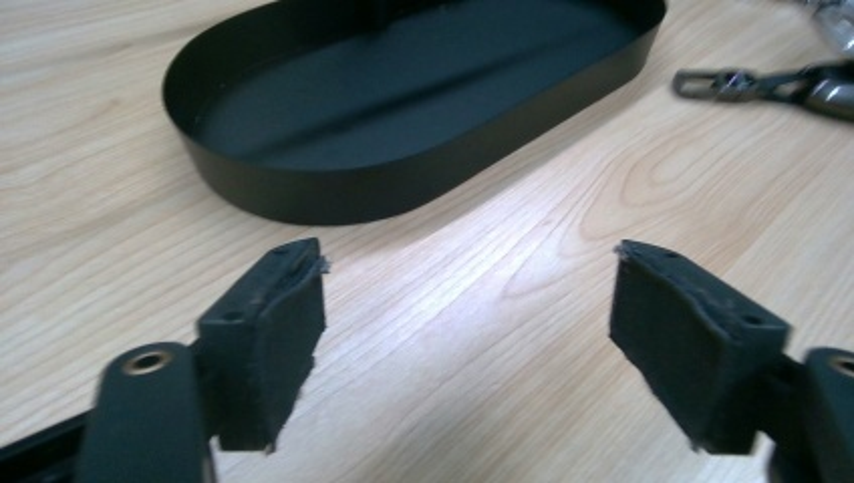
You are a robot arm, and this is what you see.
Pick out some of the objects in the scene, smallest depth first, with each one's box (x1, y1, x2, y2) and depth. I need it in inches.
black tool: [0, 239, 326, 483]; 2.6 in
black tool: [610, 242, 854, 483]; 3.1 in
black oval tray: [163, 0, 667, 225]; 8.9 in
black tool: [673, 60, 854, 121]; 9.0 in

